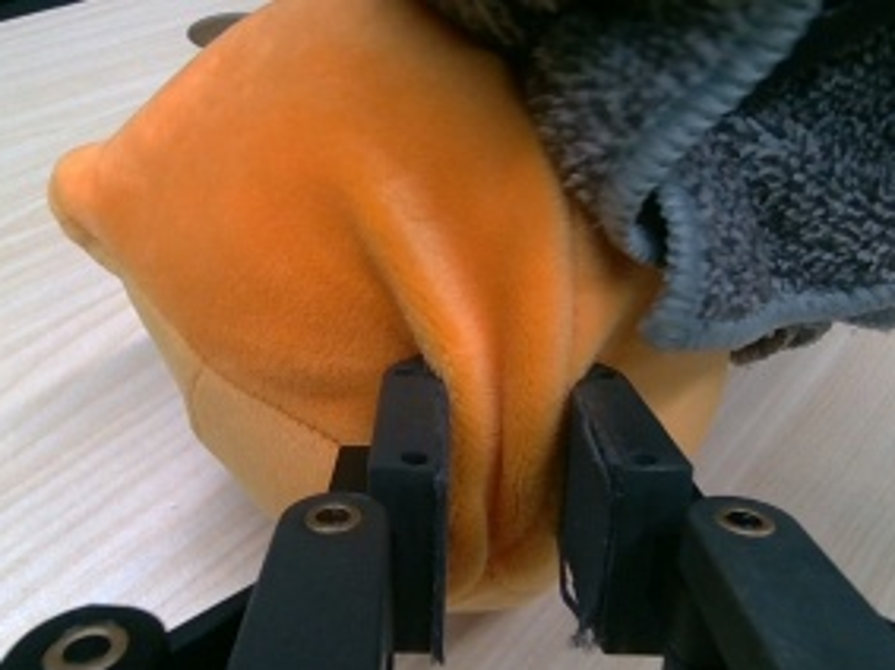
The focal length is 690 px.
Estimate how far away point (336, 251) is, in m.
0.10
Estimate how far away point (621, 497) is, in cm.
7.6
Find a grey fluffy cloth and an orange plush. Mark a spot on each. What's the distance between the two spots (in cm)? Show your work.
Grey fluffy cloth: pixel (823, 184), depth ≈ 10.9 cm
Orange plush: pixel (330, 219), depth ≈ 9.8 cm
Offset in the image plane ≈ 7.8 cm
Depth offset = 10.9 − 9.8 = 1.1 cm
Total distance = √(offset in the image plane² + depth offset²) = √(7.8² + 1.1²) = 7.9 cm
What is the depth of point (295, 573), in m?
0.06
